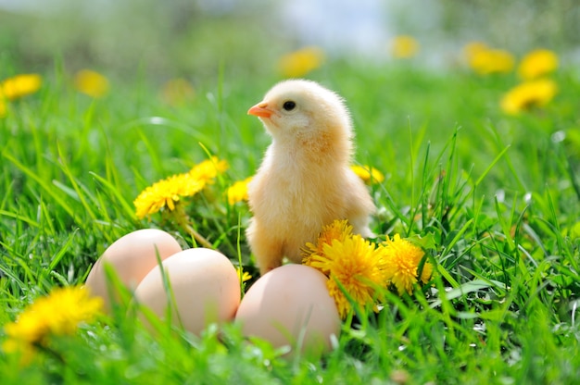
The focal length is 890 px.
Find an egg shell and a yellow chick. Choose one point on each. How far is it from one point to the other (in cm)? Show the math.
Egg shell: at (291, 309), depth ≈ 38.1 cm
Yellow chick: at (304, 172), depth ≈ 42.0 cm
Gap in the image plane ≈ 6.0 cm
Depth gap = 42.0 - 38.1 = 3.9 cm
Total distance = sqrt(gap in the image plane^2 + depth gap^2) = sqrt(6.0^2 + 3.9^2) = 7.2 cm
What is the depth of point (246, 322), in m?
0.382
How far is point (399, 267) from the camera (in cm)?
40.6
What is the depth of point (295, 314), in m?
0.380
